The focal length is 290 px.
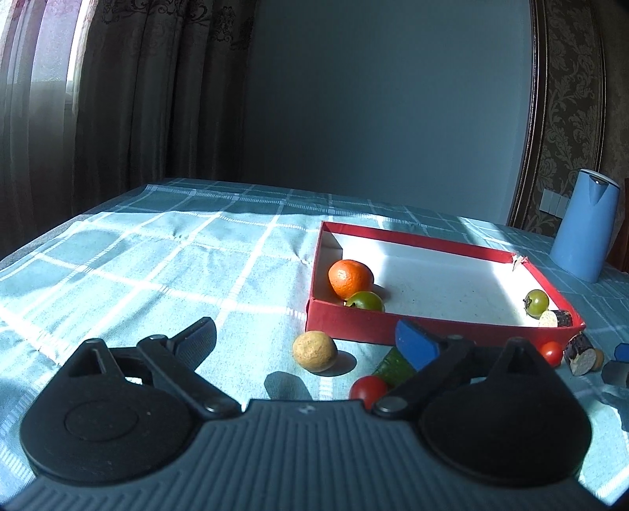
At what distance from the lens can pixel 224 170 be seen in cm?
124.1

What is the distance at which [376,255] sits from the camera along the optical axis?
375 mm

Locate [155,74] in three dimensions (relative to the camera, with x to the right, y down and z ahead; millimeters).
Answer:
(-442, -509, 649)

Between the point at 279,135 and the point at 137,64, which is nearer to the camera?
the point at 137,64

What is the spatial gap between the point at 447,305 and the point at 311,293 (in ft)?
0.526

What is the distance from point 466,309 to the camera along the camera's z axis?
0.279 m

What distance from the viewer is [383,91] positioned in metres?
1.040

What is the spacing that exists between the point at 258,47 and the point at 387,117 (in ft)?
2.198

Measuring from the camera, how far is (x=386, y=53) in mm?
977

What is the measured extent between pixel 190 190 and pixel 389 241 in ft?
1.244

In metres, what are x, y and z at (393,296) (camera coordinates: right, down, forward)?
(0.085, 0.045, 0.286)

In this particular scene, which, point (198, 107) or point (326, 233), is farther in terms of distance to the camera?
point (198, 107)

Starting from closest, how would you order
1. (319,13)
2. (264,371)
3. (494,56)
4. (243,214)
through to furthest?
1. (264,371)
2. (243,214)
3. (494,56)
4. (319,13)

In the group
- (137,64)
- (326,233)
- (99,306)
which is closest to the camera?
(99,306)

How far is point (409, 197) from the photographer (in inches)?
45.73

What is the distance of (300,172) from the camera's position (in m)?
1.252

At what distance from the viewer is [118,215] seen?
0.390 meters

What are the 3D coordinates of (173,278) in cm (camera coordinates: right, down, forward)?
(-13.1, 2.6, 26.4)

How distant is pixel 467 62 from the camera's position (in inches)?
34.86

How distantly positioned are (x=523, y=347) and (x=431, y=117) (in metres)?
1.172

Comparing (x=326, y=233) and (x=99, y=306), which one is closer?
(x=99, y=306)

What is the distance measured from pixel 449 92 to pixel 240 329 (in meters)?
1.192

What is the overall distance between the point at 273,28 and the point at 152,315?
53.13 inches
